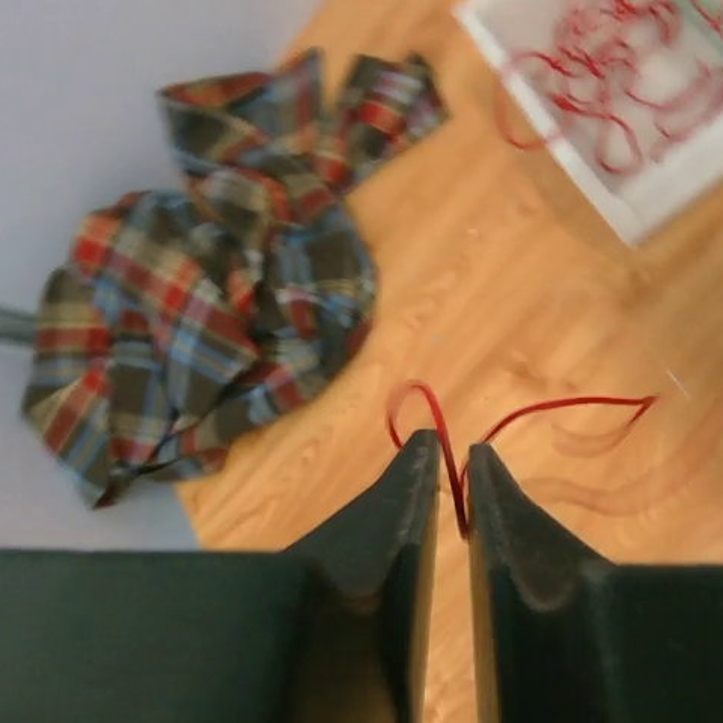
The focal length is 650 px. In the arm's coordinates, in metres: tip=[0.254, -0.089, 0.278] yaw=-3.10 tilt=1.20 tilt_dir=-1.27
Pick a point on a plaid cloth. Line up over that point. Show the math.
Plaid cloth: pixel (205, 308)
Spot straight below the gripper: (711, 504)
Gap right in the picture ~ -0.366 m
Gap up in the picture ~ 0.155 m
Picture right, in the arm's axes = (cos(yaw), sin(yaw)) = (cos(-3.10), sin(-3.10)) = (-0.999, -0.042)
Picture up, in the arm's axes = (-sin(yaw), cos(yaw)) = (0.042, -0.999)
Move = gap right * picture right + gap up * picture up = -0.366 * (-0.999, -0.042) + 0.155 * (0.042, -0.999) = (0.372, -0.139) m
New position = tip + move = (0.254, -0.089) + (0.372, -0.139) = (0.626, -0.228) m
Distance to move = sqrt(0.372**2 + (-0.139)**2) = 0.397 m
Already lined up (within 0.02 m)? 0.397 >= 0.02, so no
